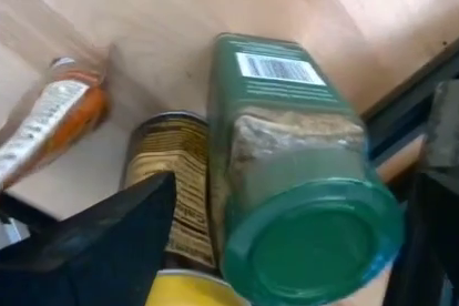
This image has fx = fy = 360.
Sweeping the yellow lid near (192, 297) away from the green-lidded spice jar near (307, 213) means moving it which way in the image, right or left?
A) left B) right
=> A
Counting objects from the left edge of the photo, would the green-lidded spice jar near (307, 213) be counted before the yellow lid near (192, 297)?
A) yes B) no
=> B
